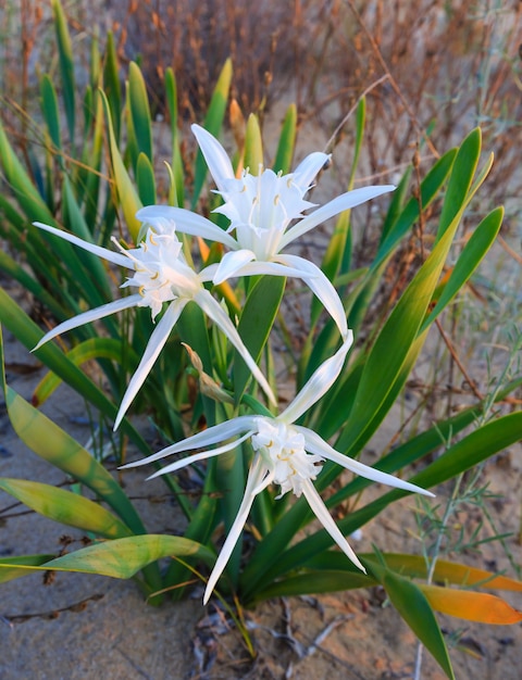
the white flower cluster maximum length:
6.2 in
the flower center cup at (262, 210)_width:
1.1 in
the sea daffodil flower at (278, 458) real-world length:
3.6 in
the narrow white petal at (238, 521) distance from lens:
12.9 in
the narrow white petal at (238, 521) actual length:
2.0 in
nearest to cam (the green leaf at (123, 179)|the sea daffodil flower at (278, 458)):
the sea daffodil flower
